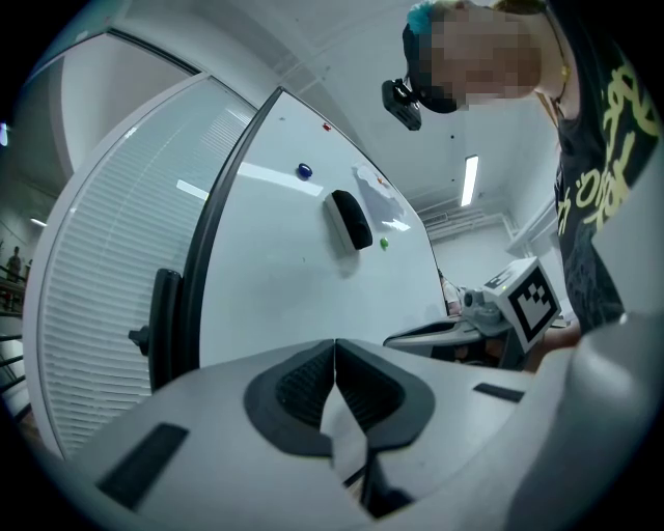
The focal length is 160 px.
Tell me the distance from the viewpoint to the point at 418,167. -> approximately 240.9 cm
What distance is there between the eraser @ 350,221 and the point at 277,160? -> approximately 15.6 cm
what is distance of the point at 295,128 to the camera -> approximately 27.8 cm
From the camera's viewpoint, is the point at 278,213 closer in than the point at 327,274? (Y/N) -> Y
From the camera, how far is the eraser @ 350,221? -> approximately 25.7 cm
